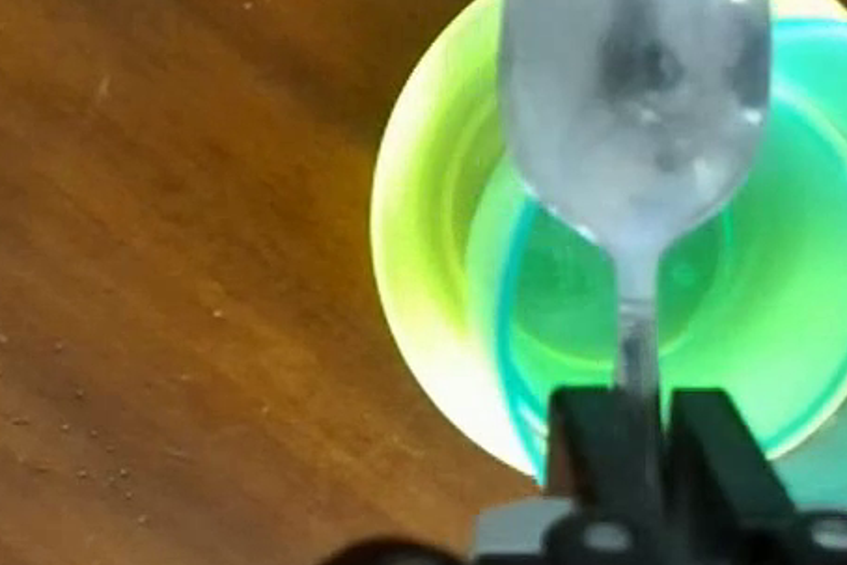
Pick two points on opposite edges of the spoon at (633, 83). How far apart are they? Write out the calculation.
Real span ~ 3.5 cm
Edges: (499, 83), (769, 83)
Span in the image = 769 - 499 = 270 px
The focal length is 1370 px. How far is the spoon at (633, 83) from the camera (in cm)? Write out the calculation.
Depth = focal length * real span / span in the image = 1370 * 3.5 / 270 = 17.8 cm
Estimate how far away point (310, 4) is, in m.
0.328
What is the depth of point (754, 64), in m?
0.173
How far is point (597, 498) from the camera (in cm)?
13.9
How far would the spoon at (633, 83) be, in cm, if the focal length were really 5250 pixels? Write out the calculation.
Depth = focal length * real span / span in the image = 5250 * 3.5 / 270 = 68.1 cm
